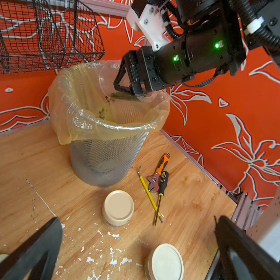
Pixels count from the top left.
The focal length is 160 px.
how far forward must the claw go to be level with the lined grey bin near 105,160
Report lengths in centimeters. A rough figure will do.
29 centimetres
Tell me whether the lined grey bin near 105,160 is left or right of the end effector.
left
